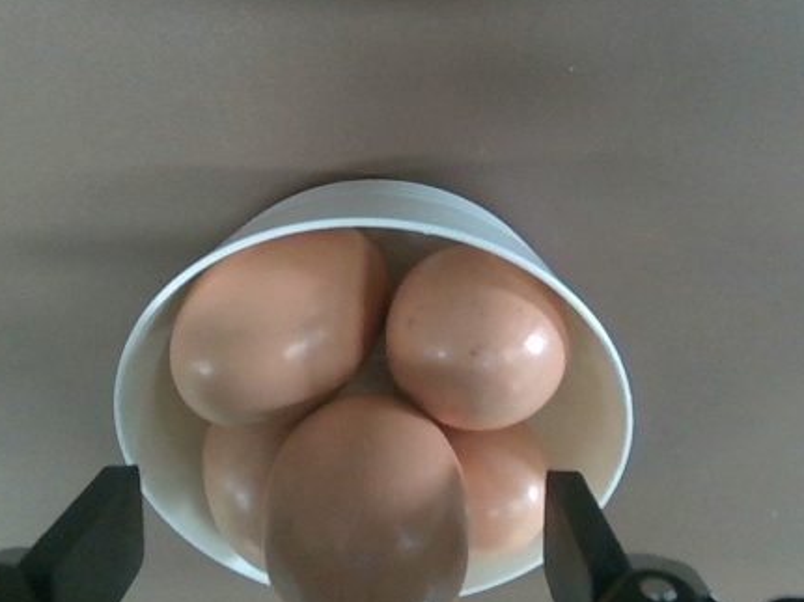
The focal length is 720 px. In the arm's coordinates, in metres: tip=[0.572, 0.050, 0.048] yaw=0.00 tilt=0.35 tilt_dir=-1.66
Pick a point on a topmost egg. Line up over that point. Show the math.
Topmost egg: at (362, 524)
Going straight down, the gripper lands at: (350, 490)
Gap right in the picture ~ 0.004 m
Gap up in the picture ~ 0.013 m (measured parallel to the ground, though from here the point appears below the landing spot)
Picture right, in the arm's axes = (cos(yaw), sin(yaw)) = (cos(0.00), sin(0.00)) = (1.000, 0.000)
Picture up, in the arm's axes = (-sin(yaw), cos(yaw)) = (0.000, 1.000)
Move = gap right * picture right + gap up * picture up = 0.004 * (1.000, 0.000) + 0.013 * (0.000, 1.000) = (0.004, 0.013) m
Goal = tip + move = (0.572, 0.050) + (0.004, 0.013) = (0.576, 0.063) m
Distance to move = sqrt(0.004**2 + 0.013**2) = 0.014 m
Lined up before moving (within 0.02 m)? 0.014 < 0.02, so yes
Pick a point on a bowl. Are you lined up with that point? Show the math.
Bowl: at (601, 394)
Going straight down, the gripper lands at: (350, 490)
Gap right in the picture ~ 0.058 m
Gap up in the picture ~ 0.016 m
Picture right, in the arm's axes = (cos(yaw), sin(yaw)) = (cos(0.00), sin(0.00)) = (1.000, 0.000)
Picture up, in the arm's axes = (-sin(yaw), cos(yaw)) = (0.000, 1.000)
Move = gap right * picture right + gap up * picture up = 0.058 * (1.000, 0.000) + 0.016 * (0.000, 1.000) = (0.058, 0.016) m
Goal = tip + move = (0.572, 0.050) + (0.058, 0.016) = (0.630, 0.066) m
Distance to move = sqrt(0.058**2 + 0.016**2) = 0.060 m
Lined up (within 0.02 m)? 0.060 >= 0.02, so no
